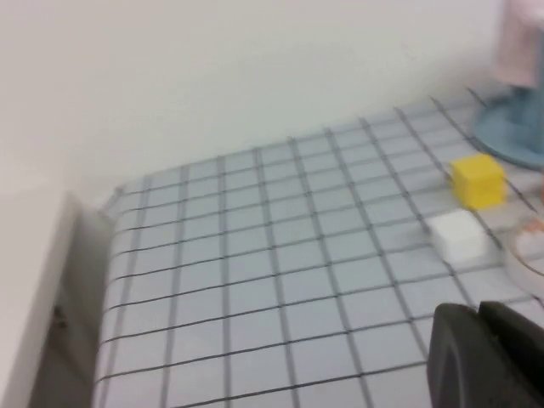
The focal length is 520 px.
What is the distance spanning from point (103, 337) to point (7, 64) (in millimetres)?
337

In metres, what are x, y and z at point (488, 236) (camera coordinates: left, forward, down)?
(-0.188, 0.456, 0.024)

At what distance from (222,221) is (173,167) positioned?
16.2 centimetres

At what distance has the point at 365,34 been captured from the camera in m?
0.636

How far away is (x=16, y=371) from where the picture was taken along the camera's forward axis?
42.2cm

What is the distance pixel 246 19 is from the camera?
599 mm

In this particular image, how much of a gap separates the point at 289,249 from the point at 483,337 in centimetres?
40.0

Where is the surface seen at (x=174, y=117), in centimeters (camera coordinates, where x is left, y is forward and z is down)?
(12.3, 64.4, -11.3)

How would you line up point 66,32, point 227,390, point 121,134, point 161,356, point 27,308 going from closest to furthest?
1. point 227,390
2. point 161,356
3. point 27,308
4. point 66,32
5. point 121,134

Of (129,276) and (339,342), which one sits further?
(129,276)

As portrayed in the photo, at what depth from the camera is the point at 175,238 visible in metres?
0.542

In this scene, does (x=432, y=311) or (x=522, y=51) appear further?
(x=522, y=51)

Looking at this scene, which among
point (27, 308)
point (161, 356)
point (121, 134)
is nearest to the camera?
point (161, 356)

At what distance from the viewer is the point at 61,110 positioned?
2.020ft

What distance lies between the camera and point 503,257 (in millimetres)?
432

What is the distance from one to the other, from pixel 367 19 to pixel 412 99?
5.02 inches

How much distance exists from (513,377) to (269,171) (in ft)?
1.795

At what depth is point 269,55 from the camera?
62.6 cm

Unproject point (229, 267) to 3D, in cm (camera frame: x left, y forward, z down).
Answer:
(4.1, 48.6, 5.5)

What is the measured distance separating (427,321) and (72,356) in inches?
21.42

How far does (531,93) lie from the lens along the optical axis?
0.522m

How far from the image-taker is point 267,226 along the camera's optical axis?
0.530 m

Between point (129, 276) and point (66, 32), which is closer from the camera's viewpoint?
point (129, 276)
